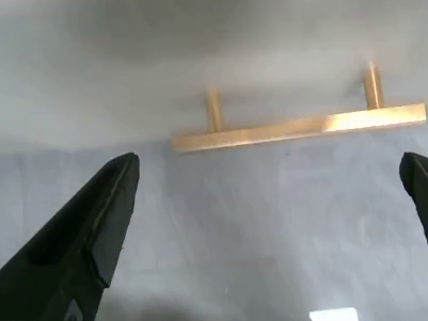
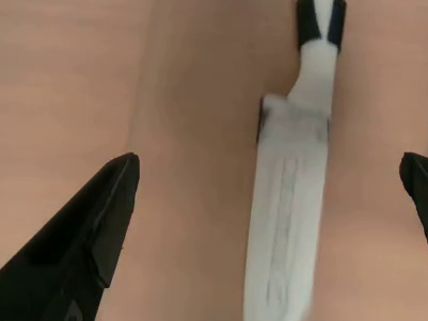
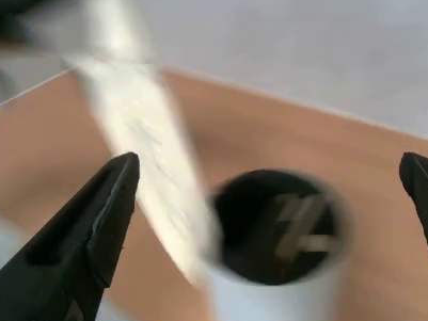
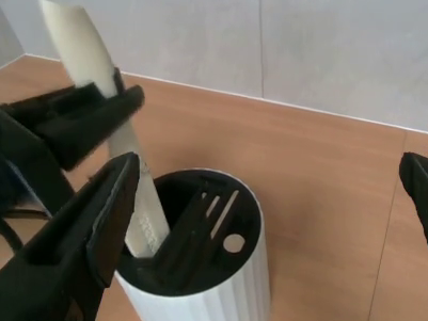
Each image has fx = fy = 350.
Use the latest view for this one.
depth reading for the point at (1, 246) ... 60.9 cm.
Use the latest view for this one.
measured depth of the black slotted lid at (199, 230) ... 34.9 cm.
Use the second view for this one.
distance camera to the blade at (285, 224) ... 20.2 cm.
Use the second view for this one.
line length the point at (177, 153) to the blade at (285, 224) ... 8.1 cm.
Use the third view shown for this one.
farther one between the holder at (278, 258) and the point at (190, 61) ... The point at (190, 61).
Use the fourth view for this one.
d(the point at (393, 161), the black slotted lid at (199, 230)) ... 43.6 cm.
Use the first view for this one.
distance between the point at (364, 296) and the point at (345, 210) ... 16.7 cm.
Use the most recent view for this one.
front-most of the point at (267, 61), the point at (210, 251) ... The point at (210, 251).
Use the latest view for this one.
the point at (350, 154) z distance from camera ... 65.1 cm.
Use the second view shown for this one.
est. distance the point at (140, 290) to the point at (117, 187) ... 12.4 cm.
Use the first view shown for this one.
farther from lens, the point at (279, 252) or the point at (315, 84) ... The point at (279, 252).
